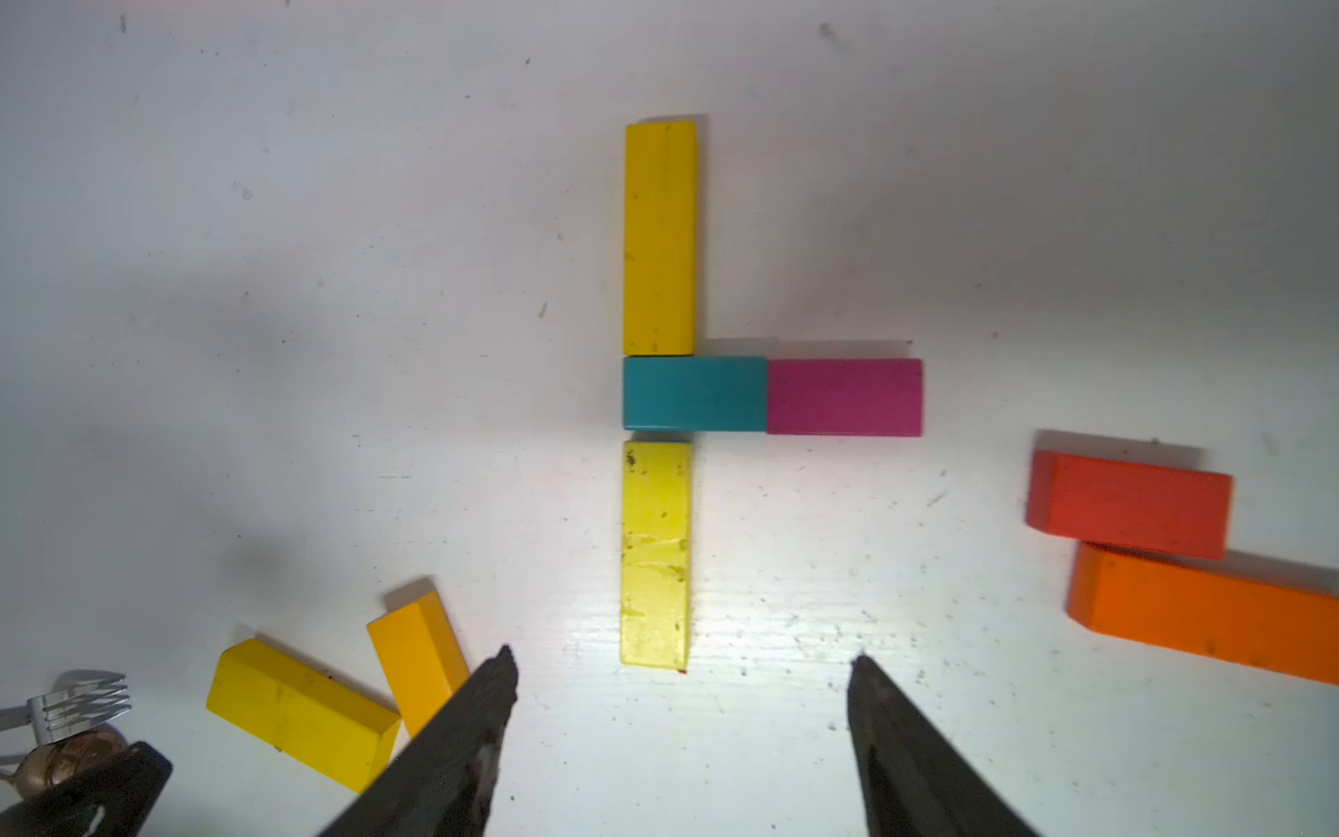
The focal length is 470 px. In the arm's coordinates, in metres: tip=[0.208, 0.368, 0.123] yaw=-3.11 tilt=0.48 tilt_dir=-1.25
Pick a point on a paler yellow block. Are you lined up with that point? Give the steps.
Paler yellow block: pixel (655, 554)
Spot straight below the gripper: (708, 537)
Gap right in the picture ≈ -0.021 m
Gap up in the picture ≈ -0.004 m
Picture right, in the arm's axes = (cos(yaw), sin(yaw)) = (cos(-3.11), sin(-3.11)) = (-1.000, -0.032)
Picture up, in the arm's axes = (-sin(yaw), cos(yaw)) = (0.032, -1.000)
Move = gap right × picture right + gap up × picture up = -0.021 × (-1.000, -0.032) + (-0.004) × (0.032, -1.000) = (0.021, 0.005) m
New position = tip + move = (0.208, 0.368) + (0.021, 0.005) = (0.229, 0.373) m
Distance to move = √(0.021² + 0.005²) = 0.022 m
Lined up (within 0.02 m)? 0.022 ≥ 0.02, so no
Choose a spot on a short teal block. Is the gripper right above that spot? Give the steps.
Short teal block: pixel (693, 395)
Spot straight below the gripper: (708, 537)
Gap right in the picture ≈ -0.005 m
Gap up in the picture ≈ 0.058 m
Picture right, in the arm's axes = (cos(yaw), sin(yaw)) = (cos(-3.11), sin(-3.11)) = (-1.000, -0.032)
Picture up, in the arm's axes = (-sin(yaw), cos(yaw)) = (0.032, -1.000)
Move = gap right × picture right + gap up × picture up = -0.005 × (-1.000, -0.032) + 0.058 × (0.032, -1.000) = (0.007, -0.058) m
New position = tip + move = (0.208, 0.368) + (0.007, -0.058) = (0.215, 0.310) m
Distance to move = √(0.007² + (-0.058)²) = 0.058 m
Lined up (within 0.02 m)? 0.058 ≥ 0.02, so no
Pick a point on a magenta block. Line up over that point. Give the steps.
Magenta block: pixel (844, 397)
Spot straight below the gripper: (708, 537)
Gap right in the picture ≈ 0.054 m
Gap up in the picture ≈ 0.057 m
Picture right, in the arm's axes = (cos(yaw), sin(yaw)) = (cos(-3.11), sin(-3.11)) = (-1.000, -0.032)
Picture up, in the arm's axes = (-sin(yaw), cos(yaw)) = (0.032, -1.000)
Move = gap right × picture right + gap up × picture up = 0.054 × (-1.000, -0.032) + 0.057 × (0.032, -1.000) = (-0.052, -0.059) m
New position = tip + move = (0.208, 0.368) + (-0.052, -0.059) = (0.156, 0.309) m
Distance to move = √((-0.052)² + (-0.059)²) = 0.079 m
Lined up before the move (within 0.02 m)? 0.079 ≥ 0.02, so no
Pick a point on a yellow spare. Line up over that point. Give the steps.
Yellow spare: pixel (305, 714)
Spot straight below the gripper: (708, 537)
Gap right in the picture ≈ -0.189 m
Gap up in the picture ≈ -0.082 m
Picture right, in the arm's axes = (cos(yaw), sin(yaw)) = (cos(-3.11), sin(-3.11)) = (-1.000, -0.032)
Picture up, in the arm's axes = (-sin(yaw), cos(yaw)) = (0.032, -1.000)
Move = gap right × picture right + gap up × picture up = -0.189 × (-1.000, -0.032) + (-0.082) × (0.032, -1.000) = (0.186, 0.088) m
New position = tip + move = (0.208, 0.368) + (0.186, 0.088) = (0.394, 0.456) m
Distance to move = √(0.186² + 0.088²) = 0.206 m
Lined up before the move (within 0.02 m)? 0.206 ≥ 0.02, so no
